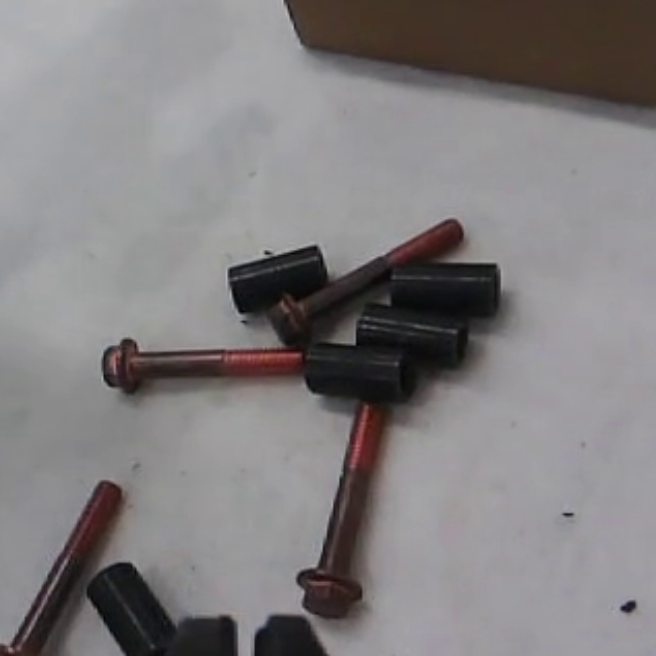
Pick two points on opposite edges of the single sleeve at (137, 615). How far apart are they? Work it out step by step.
Real span ≈ 1.8 cm
Edges: (109, 634), (158, 601)
Span in pixels = √((158 - 109)² + (634 - 601)²) = 59 px
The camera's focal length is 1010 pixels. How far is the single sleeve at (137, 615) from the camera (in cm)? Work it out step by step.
Distance from the camera = focal length · real span / span in pixels = 1010 · 1.8 / 59 = 30.8 cm
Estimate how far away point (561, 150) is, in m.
0.360
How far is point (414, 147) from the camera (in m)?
0.380
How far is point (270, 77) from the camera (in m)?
0.419
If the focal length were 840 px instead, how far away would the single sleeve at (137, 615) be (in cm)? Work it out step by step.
Distance from the camera = focal length · real span / span in pixels = 840 · 1.8 / 59 = 25.6 cm
